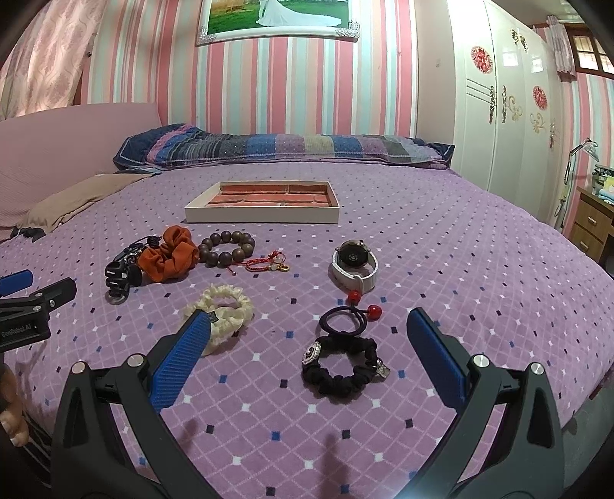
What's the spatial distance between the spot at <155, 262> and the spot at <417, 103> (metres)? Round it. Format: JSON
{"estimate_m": 2.18}
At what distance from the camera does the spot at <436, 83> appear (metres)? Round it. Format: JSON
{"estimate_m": 1.27}
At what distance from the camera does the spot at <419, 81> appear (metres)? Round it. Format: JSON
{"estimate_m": 1.50}
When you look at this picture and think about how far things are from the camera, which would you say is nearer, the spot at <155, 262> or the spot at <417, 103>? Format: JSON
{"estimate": "spot at <155, 262>"}
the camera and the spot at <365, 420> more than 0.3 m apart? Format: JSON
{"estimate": false}
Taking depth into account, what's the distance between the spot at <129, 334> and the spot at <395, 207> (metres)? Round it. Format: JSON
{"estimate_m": 0.62}
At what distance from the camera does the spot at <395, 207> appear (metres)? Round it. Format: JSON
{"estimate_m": 0.59}
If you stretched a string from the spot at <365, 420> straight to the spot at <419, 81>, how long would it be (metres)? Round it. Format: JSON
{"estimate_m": 2.24}
